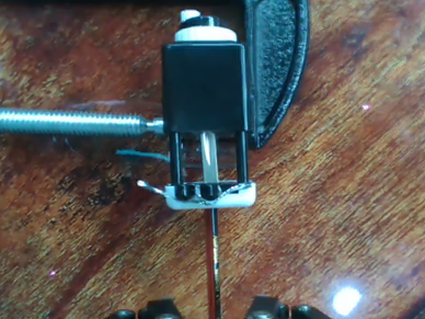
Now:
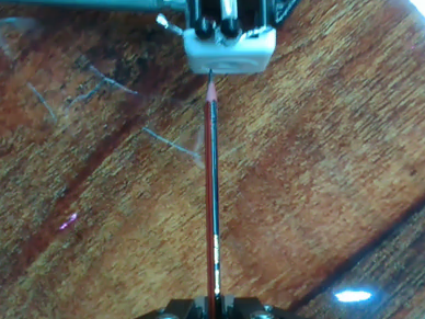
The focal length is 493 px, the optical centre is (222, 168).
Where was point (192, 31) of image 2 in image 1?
[172, 189]
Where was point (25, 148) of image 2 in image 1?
[10, 271]
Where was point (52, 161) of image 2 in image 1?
[36, 284]
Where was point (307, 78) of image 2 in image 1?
[290, 193]
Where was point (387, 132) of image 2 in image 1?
[371, 246]
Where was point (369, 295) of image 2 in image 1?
out of view
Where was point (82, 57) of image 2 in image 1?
[66, 178]
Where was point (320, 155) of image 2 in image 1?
[305, 270]
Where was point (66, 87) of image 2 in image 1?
[49, 209]
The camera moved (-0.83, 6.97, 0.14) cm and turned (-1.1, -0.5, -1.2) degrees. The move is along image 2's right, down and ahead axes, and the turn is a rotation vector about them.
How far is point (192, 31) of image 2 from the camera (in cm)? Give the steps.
Match in image 1: (172, 189)
Lens distortion: small
Corrected for the turn = (172, 189) rotated by (1.1, 0.5, 1.2) degrees = (176, 179)
Disparity in y = 179 - 31 = 148 px
Pixels from centre = 179 - 168 = 11 px
Depth = (focal length · move down - pixels from centre · move ahead) / disparity = (493 · 6.97 - 11 · 0.14) / 148 = (3436.21 - 1.54) / 148 = 3434.67 / 148 = 23.2 cm
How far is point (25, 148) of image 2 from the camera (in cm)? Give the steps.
Match in image 1: (10, 271)
Lens distortion: small
Corrected for the turn = (10, 271) rotated by (1.1, 0.5, 1.2) degrees = (14, 256)
Disparity in y = 256 - 148 = 108 px
Pixels from centre = 256 - 168 = 88 px
Depth = (focal length · move down - pixels from centre · move ahead) / disparity = (493 · 6.97 - 88 · 0.14) / 108 = (3436.21 - 12.32) / 108 = 3423.89 / 108 = 31.7 cm
